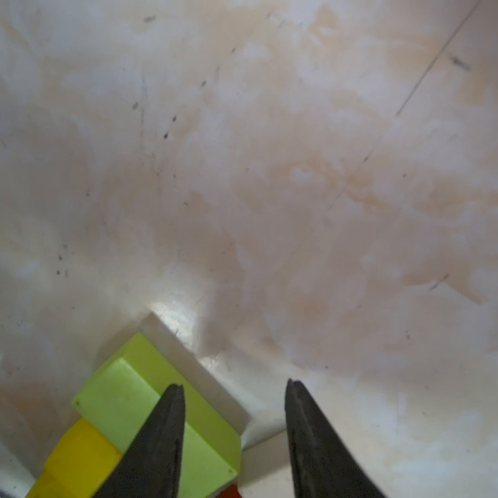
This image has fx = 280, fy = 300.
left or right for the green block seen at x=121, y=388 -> Left.
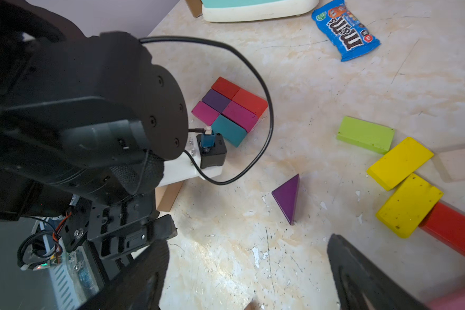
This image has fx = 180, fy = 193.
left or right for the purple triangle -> Right.
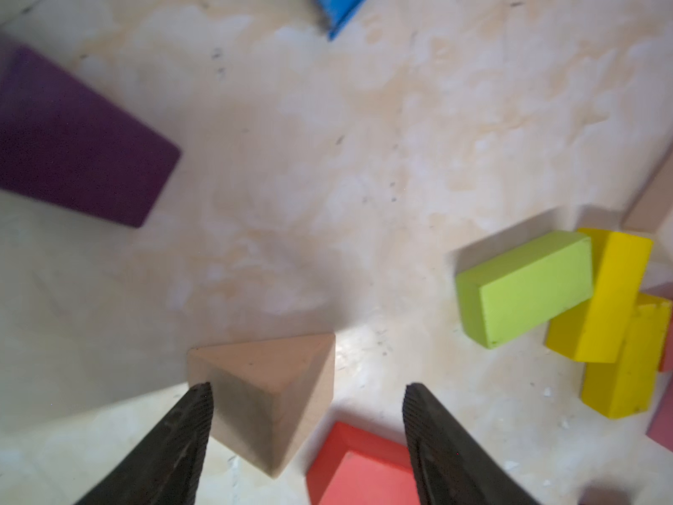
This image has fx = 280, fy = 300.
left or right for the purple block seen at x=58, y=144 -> Left.
